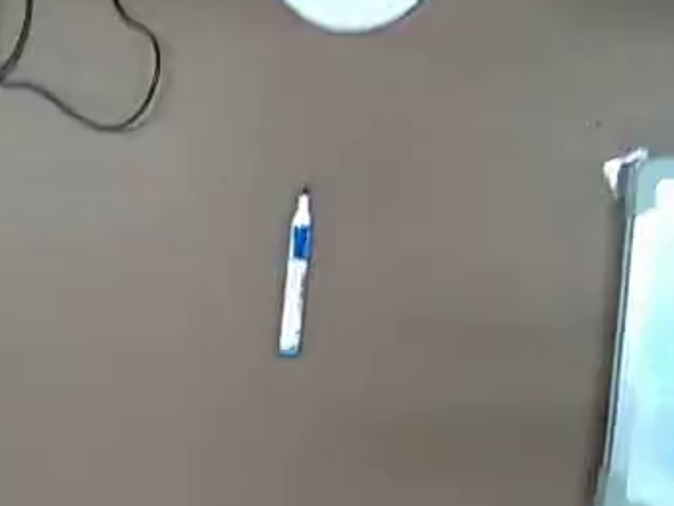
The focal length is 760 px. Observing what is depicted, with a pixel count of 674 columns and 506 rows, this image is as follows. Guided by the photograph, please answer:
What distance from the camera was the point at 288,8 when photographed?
2.033 feet

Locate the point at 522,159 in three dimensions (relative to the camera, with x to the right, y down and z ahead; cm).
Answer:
(14.5, -7.4, 63.4)

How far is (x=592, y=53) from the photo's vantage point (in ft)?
2.086

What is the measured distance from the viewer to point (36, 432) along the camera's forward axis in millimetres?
612

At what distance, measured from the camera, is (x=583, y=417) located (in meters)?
0.641

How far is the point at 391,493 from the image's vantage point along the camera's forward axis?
2.074 ft

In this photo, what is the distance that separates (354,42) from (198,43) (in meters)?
0.125

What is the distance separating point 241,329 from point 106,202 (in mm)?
153

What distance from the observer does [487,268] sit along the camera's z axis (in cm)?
63.4

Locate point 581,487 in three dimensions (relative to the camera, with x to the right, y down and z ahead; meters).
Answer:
(0.201, 0.195, 0.642)

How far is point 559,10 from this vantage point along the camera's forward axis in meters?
0.633

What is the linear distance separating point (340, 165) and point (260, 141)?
0.067 m

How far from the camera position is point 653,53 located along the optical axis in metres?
0.639

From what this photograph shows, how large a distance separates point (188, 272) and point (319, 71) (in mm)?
193

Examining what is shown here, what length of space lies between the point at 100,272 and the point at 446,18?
0.345 meters

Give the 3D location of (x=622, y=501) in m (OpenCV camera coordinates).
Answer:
(0.231, 0.203, 0.634)

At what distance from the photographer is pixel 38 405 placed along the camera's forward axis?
61.1 centimetres

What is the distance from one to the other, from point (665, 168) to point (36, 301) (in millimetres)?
516
